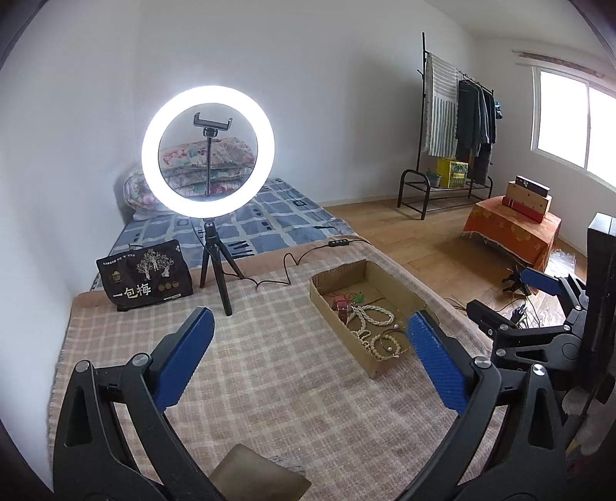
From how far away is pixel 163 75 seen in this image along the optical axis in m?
1.050

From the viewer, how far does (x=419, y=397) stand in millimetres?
311

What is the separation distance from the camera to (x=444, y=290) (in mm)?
1059

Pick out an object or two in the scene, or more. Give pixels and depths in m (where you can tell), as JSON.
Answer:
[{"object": "ring light", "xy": [208, 152]}, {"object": "black pouch", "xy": [144, 275], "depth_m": 0.470}]

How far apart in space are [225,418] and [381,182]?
228.2 centimetres

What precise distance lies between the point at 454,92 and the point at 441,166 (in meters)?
0.783

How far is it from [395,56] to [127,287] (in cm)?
251.4

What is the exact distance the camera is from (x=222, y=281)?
50.4 centimetres

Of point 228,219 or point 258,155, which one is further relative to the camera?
point 228,219

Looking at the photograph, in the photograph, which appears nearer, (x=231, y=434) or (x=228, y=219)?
(x=231, y=434)

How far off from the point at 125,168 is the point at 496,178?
12.491ft

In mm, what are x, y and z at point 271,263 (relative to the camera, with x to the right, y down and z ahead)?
(-107, 59, 680)

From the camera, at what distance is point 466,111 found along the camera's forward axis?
1652 mm

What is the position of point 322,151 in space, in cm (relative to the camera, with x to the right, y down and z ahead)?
(10.8, -74.2, 182.3)

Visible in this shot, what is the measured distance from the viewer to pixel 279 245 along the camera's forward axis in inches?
31.87

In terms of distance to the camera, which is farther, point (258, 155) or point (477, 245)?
point (477, 245)

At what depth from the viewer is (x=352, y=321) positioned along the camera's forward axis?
480 millimetres

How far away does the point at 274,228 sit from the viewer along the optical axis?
3.079 feet
